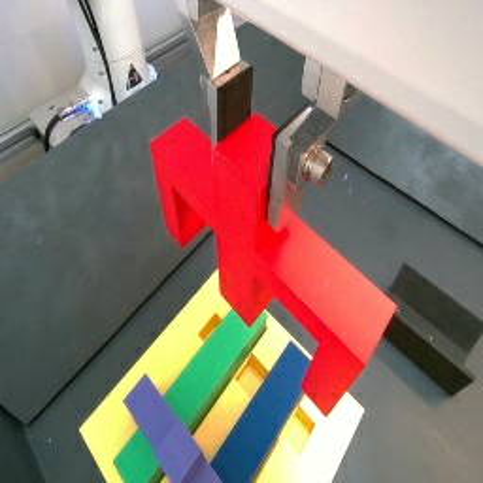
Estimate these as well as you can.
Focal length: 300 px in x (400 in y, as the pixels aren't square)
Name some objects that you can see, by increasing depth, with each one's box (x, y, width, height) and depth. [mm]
- blue block: [125, 375, 96, 108], 251 mm
- blue block: [211, 343, 98, 140], 294 mm
- yellow board: [81, 272, 283, 211], 320 mm
- green block: [115, 311, 151, 172], 321 mm
- black block: [385, 264, 98, 132], 433 mm

